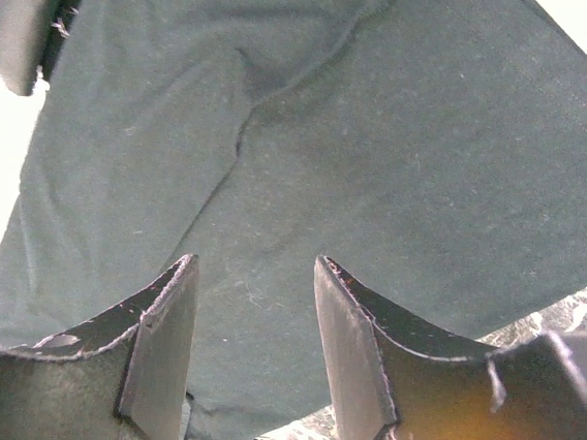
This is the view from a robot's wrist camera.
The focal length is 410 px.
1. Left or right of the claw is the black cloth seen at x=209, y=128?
left
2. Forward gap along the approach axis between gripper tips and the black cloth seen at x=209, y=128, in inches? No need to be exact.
6 inches
